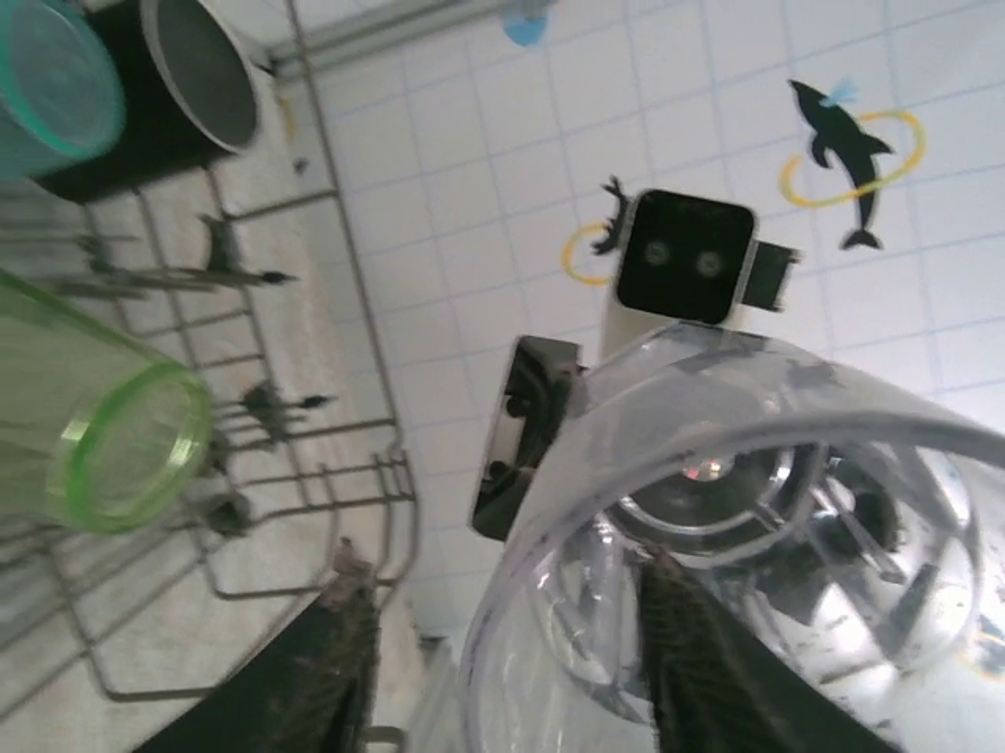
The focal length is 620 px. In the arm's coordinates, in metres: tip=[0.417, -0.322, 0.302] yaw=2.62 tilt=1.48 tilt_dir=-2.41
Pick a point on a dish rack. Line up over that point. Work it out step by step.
Dish rack: at (54, 568)
Spot straight below the gripper: left of the image
Gap right in the image: about 0.128 m
Gap up in the image: about 0.106 m
Image right, in the arm's axes = (cos(yaw), sin(yaw)) = (cos(2.62), sin(2.62)) = (-0.867, 0.498)
Image up, in the arm's axes = (-sin(yaw), cos(yaw)) = (-0.498, -0.867)
Move = gap right * image right + gap up * image up = 0.128 * (-0.867, 0.498) + 0.106 * (-0.498, -0.867) = (-0.164, -0.028) m
Goal = tip + move = (0.417, -0.322) + (-0.164, -0.028) = (0.253, -0.350) m
Length of the move = sqrt((-0.164)^2 + (-0.028)^2) = 0.166 m
Lined up already (within 0.02 m)? 0.166 >= 0.02, so no
